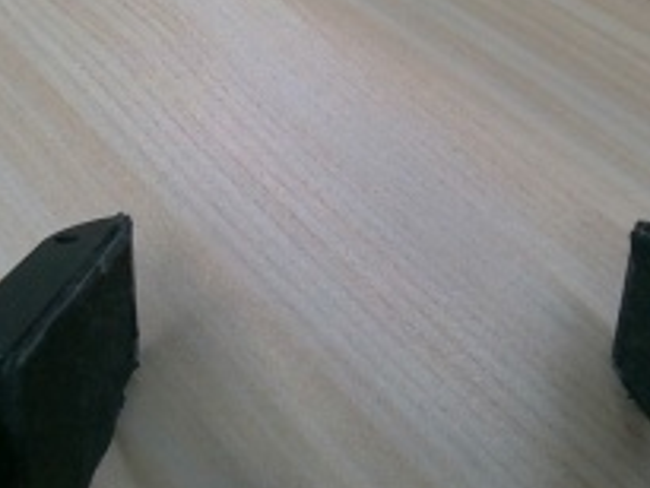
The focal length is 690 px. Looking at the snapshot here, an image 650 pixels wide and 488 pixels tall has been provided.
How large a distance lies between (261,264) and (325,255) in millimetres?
10

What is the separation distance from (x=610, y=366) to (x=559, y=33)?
68 millimetres

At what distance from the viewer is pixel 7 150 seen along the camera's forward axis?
123mm

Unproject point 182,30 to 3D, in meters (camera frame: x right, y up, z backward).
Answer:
(-0.029, 0.043, -0.136)

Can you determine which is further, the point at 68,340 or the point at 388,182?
the point at 388,182

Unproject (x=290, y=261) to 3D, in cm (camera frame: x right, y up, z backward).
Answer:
(-0.6, -0.3, -11.3)

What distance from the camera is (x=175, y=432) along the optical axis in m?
0.101

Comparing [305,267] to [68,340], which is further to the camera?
[305,267]

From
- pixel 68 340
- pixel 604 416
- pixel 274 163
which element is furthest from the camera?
pixel 274 163

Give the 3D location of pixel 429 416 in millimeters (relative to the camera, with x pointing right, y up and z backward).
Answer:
(15, -25, -101)

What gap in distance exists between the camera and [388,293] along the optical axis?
0.362 feet

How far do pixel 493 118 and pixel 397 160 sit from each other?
2.0cm

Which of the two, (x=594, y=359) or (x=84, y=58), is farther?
(x=84, y=58)

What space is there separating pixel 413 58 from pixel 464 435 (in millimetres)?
72

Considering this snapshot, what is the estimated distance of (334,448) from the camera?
0.326 feet

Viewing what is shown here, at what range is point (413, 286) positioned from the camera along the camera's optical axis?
0.111m

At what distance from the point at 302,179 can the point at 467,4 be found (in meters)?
0.054

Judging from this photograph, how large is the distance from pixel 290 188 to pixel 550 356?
5.0 cm

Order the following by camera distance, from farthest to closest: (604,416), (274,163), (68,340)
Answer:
(274,163) > (604,416) > (68,340)

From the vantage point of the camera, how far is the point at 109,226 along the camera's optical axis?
0.280ft

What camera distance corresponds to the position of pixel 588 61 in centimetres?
13.3

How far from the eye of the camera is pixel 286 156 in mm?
122

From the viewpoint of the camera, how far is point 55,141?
0.123 metres
